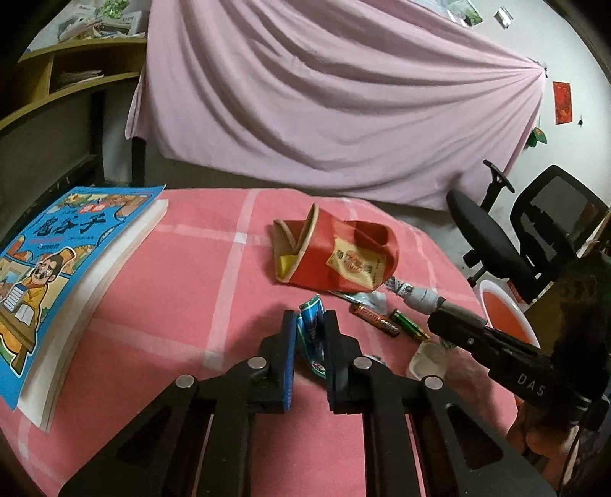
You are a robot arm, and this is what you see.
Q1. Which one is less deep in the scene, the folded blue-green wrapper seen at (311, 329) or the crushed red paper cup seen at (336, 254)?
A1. folded blue-green wrapper

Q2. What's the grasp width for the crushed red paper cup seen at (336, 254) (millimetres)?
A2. 54

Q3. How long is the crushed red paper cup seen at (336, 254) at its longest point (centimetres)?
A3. 9.6

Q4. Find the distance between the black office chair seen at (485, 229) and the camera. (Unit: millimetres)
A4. 591

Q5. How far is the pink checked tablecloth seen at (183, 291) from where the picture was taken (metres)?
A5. 0.127

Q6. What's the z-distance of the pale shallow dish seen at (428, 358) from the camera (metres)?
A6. 0.143

